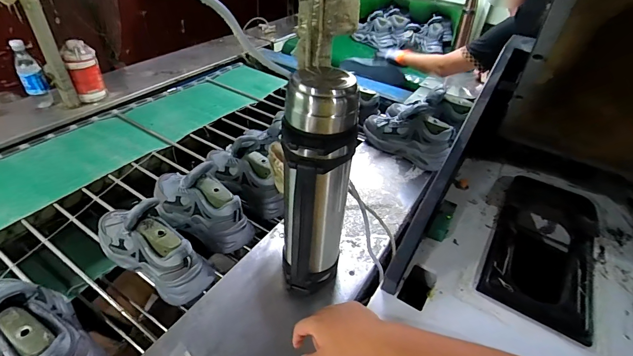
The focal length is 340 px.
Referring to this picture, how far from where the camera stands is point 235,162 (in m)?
0.84

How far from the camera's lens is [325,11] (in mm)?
491

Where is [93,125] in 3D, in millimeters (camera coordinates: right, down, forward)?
(-702, -164, 1066)

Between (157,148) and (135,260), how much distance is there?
48.8 cm

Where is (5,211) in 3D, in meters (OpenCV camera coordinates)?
(-0.752, 0.082, 0.822)

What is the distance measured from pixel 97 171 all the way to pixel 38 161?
0.561 ft

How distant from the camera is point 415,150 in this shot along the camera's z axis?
988 mm

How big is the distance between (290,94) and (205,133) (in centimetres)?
79.9

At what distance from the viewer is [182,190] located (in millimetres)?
750

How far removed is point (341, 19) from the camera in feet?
1.68

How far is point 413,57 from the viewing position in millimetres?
1391

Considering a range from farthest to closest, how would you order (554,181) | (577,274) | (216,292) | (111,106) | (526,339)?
(111,106) → (554,181) → (216,292) → (577,274) → (526,339)

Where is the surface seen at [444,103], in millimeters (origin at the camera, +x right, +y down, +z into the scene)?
(391, -228, 1038)

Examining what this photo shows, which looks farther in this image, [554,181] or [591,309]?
[554,181]

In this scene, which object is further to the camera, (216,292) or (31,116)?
(31,116)

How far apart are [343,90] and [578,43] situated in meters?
0.33

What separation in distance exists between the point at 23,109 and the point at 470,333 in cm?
138.8

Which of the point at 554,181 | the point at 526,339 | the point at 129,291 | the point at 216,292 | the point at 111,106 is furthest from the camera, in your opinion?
the point at 111,106

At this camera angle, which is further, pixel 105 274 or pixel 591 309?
pixel 105 274

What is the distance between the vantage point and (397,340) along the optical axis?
396 mm

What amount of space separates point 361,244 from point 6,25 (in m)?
2.43

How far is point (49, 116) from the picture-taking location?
3.610 ft

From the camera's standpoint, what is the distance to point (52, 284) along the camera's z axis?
1000 mm
